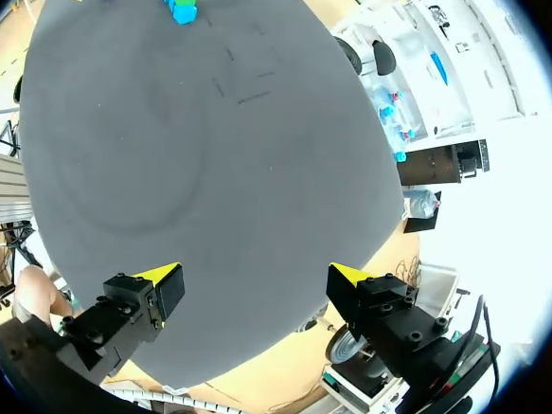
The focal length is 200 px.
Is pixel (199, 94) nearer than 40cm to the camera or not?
Yes.

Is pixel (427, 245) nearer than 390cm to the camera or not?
Yes.

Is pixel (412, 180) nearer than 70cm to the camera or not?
No.

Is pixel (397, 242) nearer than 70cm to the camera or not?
No.

